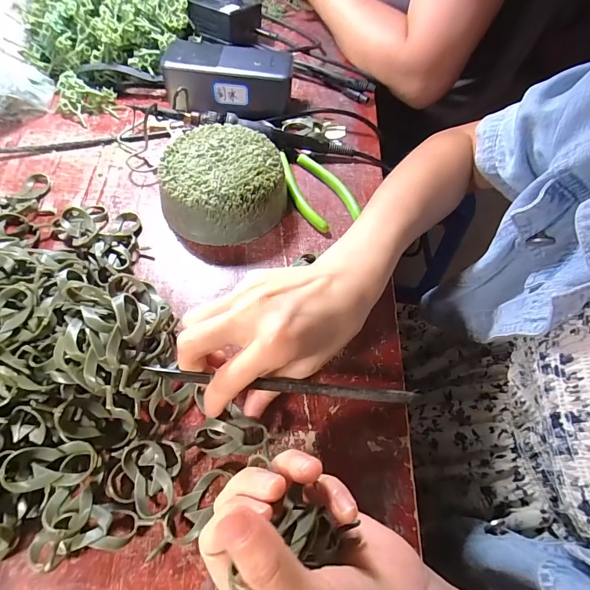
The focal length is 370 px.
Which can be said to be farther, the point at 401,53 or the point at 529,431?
the point at 401,53

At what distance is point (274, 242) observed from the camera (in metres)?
0.33

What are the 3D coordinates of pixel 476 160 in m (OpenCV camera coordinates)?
(0.151, -0.112, 0.310)

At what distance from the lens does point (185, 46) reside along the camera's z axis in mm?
382

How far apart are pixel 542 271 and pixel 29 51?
0.55 metres

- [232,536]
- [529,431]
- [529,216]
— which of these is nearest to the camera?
[232,536]

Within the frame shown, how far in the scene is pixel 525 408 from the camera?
300 millimetres

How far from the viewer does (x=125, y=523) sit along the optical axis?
21.1 centimetres

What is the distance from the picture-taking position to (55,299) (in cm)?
24.0

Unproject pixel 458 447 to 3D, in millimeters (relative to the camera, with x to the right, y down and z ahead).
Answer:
(149, 139, 341)

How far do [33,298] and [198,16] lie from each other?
381 millimetres

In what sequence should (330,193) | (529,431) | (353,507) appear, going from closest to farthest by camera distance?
(353,507) < (529,431) < (330,193)

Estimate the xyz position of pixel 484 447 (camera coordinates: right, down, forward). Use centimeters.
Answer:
(16.7, 13.5, 32.9)

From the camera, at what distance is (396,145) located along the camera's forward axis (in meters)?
0.60

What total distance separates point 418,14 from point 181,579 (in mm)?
529

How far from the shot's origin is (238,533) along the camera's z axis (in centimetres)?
13.6

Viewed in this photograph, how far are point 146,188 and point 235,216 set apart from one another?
0.11 m

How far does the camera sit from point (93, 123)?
388 millimetres

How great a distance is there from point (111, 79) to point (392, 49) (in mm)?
319

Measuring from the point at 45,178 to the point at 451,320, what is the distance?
41.5cm

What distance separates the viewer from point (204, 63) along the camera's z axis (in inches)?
14.48

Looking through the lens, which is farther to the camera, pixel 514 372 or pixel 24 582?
pixel 514 372

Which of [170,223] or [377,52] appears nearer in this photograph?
[170,223]
